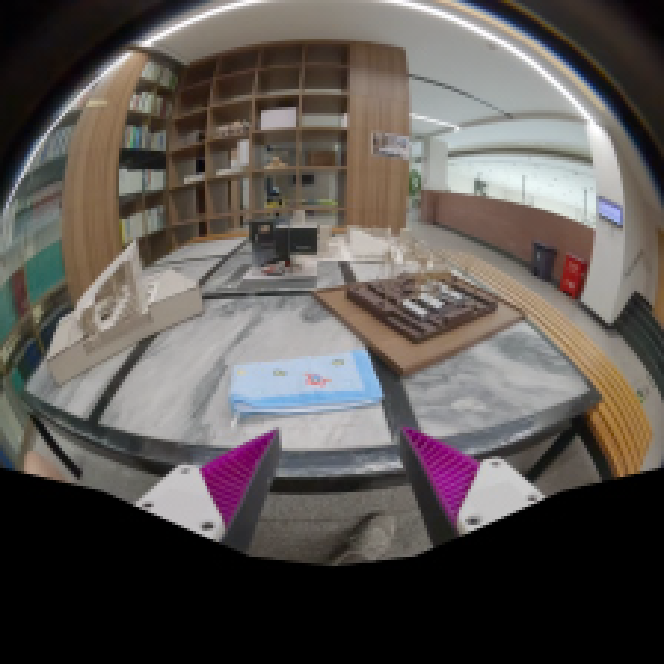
I need the length of the light blue towel. Use centimetres. Return JSON.
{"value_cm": 24.4}
Camera distance of the brown board, in centimetres? Return JSON.
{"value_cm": 52.9}
Straight-line distance, the light blue towel at pixel <342, 380> to the brown board at pixel <398, 354>, in centimetres? Return JSON.
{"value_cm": 15.3}
